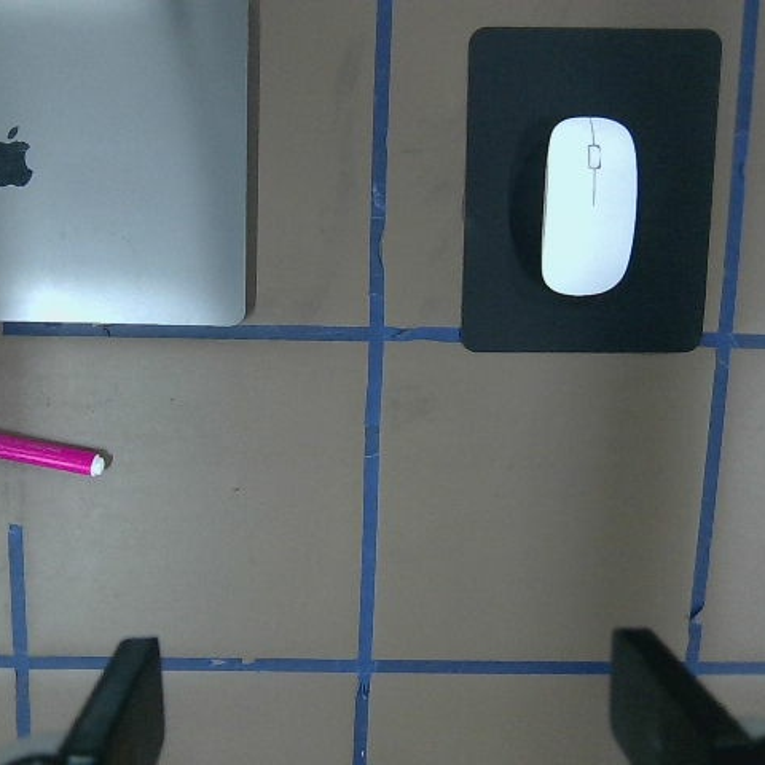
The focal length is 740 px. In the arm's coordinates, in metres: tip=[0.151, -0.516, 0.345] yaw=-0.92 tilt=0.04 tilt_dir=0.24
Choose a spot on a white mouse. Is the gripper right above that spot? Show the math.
White mouse: pixel (590, 192)
Where the gripper would land: (338, 428)
Offset right in the image ≈ 0.162 m
Offset up in the image ≈ 0.151 m
Image right, in the arm's axes = (cos(yaw), sin(yaw)) = (cos(-0.92), sin(-0.92)) = (0.606, -0.796)
Image up, in the arm's axes = (-sin(yaw), cos(yaw)) = (0.796, 0.606)
Move = offset right × image right + offset up × image up = 0.162 × (0.606, -0.796) + 0.151 × (0.796, 0.606) = (0.218, -0.037) m
Goal = tip + move = (0.151, -0.516) + (0.218, -0.037) = (0.369, -0.553) m
Distance to move = √(0.218² + (-0.037)²) = 0.221 m
Lined up (within 0.02 m)? 0.221 ≥ 0.02, so no
